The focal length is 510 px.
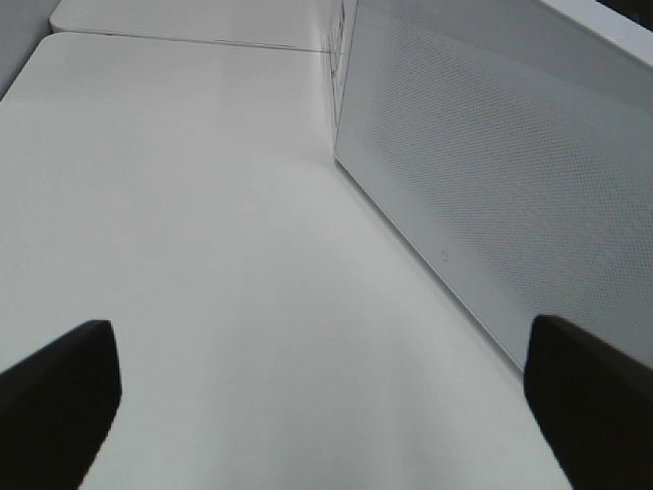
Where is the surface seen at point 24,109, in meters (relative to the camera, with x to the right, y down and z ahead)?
(-0.322, -0.144, 0.539)

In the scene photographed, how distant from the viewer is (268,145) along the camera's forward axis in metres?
0.54

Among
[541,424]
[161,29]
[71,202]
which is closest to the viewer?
[541,424]

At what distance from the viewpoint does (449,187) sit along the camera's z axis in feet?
1.27

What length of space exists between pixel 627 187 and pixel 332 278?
237 mm

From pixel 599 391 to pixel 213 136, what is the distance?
50.1cm

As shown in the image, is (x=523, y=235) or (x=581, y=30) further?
(x=523, y=235)

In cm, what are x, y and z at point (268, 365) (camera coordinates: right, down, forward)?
(-4.2, 8.8, 37.6)

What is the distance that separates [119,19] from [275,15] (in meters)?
0.21

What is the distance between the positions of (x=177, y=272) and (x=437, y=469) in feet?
0.81

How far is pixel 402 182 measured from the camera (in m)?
0.44

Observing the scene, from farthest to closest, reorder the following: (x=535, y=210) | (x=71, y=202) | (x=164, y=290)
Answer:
(x=71, y=202) > (x=164, y=290) > (x=535, y=210)

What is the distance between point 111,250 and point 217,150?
158 mm

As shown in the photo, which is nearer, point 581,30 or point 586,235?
point 581,30

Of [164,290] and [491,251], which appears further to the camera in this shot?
[164,290]

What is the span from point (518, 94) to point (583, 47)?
0.163 feet

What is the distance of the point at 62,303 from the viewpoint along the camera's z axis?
392 mm

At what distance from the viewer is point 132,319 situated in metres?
0.39

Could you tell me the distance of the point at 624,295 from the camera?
28.4 cm

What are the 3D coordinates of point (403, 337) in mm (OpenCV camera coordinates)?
(61, 72, 405)

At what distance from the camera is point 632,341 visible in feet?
0.95

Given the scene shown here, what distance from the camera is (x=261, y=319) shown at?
1.319 ft

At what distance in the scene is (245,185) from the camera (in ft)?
1.64
